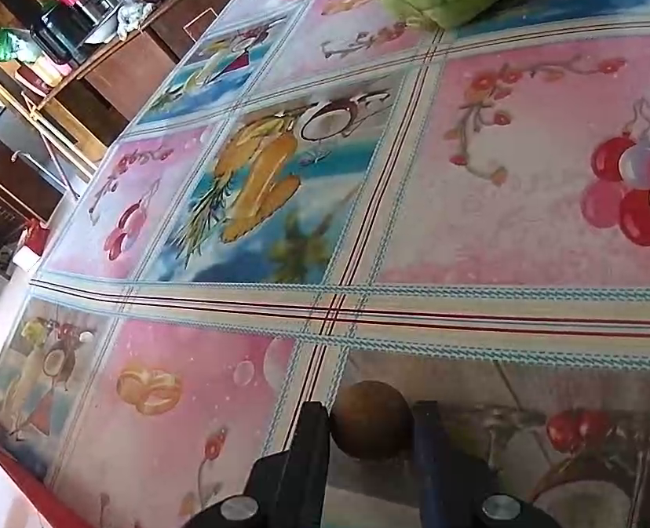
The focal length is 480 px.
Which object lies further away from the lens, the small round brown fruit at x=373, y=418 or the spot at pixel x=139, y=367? spot at pixel x=139, y=367
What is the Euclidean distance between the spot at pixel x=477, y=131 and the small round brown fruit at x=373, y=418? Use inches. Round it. 5
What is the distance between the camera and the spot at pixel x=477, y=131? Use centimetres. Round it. 17
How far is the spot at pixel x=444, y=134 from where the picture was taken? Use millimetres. 181
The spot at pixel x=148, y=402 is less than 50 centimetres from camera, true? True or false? True.
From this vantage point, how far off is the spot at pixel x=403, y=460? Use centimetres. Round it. 12
